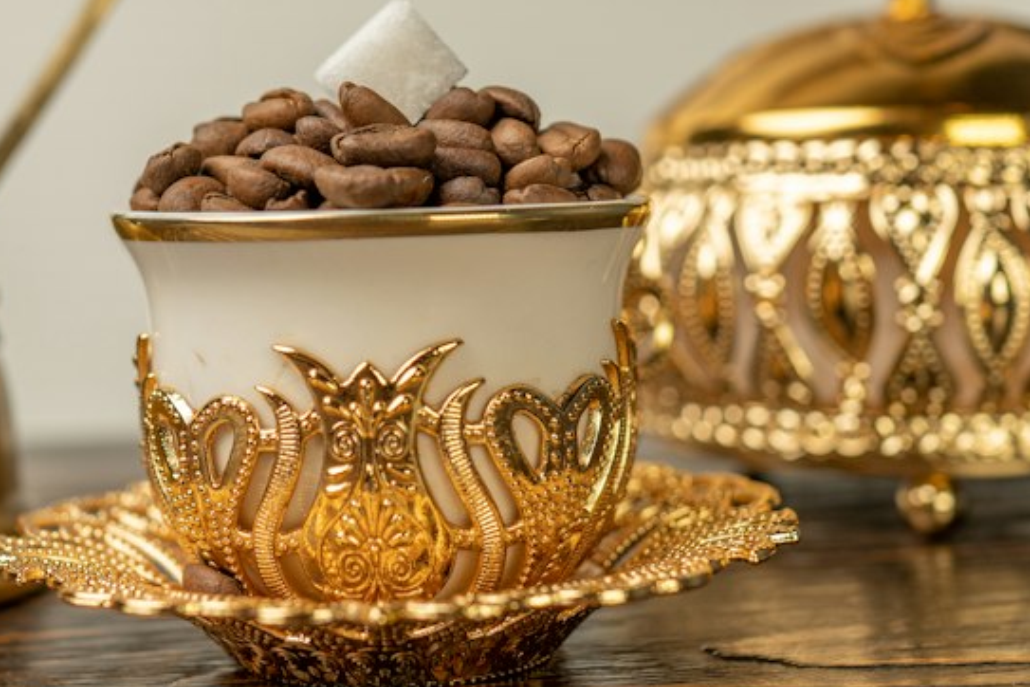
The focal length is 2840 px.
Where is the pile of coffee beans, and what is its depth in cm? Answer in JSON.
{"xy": [386, 156], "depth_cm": 34.2}
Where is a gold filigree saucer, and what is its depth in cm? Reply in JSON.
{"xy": [401, 629], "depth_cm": 34.5}
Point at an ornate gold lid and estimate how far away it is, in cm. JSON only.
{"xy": [920, 55], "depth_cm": 44.0}
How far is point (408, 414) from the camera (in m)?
0.344
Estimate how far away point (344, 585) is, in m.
0.350
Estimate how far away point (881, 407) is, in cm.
42.6
